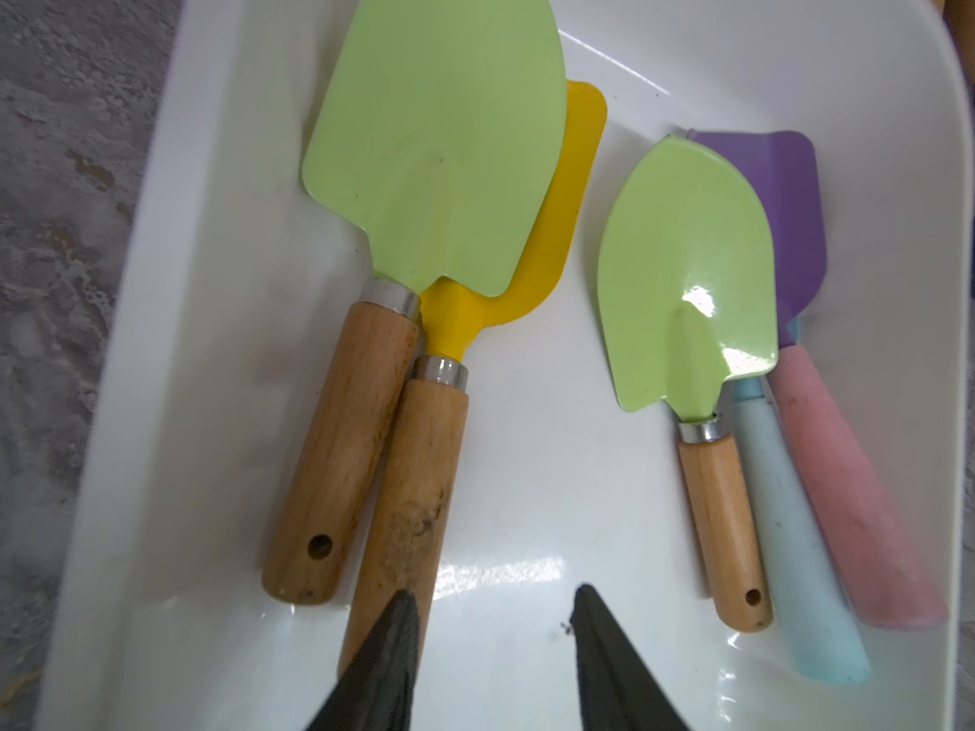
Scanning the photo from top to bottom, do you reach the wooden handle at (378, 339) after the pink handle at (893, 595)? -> no
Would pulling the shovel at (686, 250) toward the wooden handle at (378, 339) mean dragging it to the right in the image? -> no
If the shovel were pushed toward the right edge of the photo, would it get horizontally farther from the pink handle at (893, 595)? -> no
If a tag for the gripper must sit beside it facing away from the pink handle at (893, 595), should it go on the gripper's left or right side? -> left
